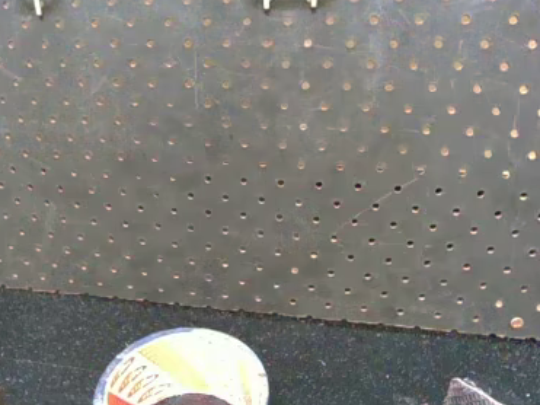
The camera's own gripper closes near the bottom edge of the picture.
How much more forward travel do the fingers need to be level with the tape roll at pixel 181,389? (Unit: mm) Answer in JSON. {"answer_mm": 147}
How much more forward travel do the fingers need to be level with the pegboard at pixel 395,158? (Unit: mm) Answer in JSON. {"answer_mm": 226}
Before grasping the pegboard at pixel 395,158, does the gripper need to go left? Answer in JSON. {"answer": false}
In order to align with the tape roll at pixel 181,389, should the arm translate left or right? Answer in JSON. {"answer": "left"}
